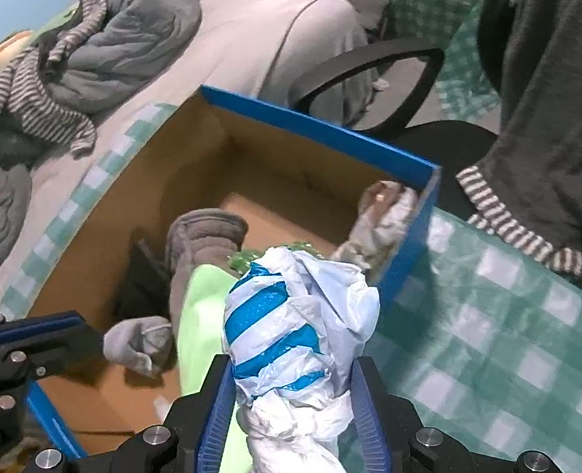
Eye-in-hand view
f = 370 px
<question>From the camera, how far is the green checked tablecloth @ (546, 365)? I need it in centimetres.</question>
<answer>23.5 cm.</answer>
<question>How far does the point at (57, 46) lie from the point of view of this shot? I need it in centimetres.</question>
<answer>82.1 cm.</answer>
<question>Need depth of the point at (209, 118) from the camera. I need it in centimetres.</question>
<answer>33.9 cm.</answer>
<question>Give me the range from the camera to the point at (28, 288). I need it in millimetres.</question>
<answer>404 mm.</answer>
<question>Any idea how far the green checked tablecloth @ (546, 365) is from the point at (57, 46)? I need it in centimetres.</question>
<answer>126.3 cm.</answer>
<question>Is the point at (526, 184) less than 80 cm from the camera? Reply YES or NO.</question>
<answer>YES.</answer>
